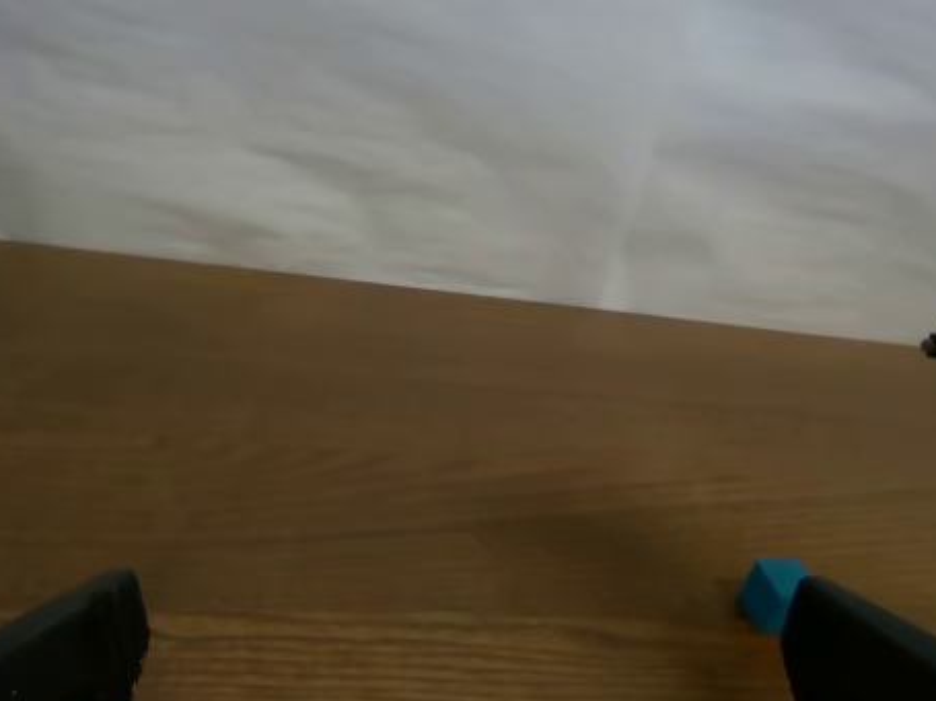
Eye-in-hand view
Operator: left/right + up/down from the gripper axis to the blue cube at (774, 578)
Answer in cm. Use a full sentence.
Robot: To center the blue cube at (774, 578) on the tool axis, the gripper moves 15.2 centimetres to the right and 17.5 centimetres down.
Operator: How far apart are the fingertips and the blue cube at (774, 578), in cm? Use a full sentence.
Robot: The distance separating the blue cube at (774, 578) from the fingertips is 30.5 centimetres.
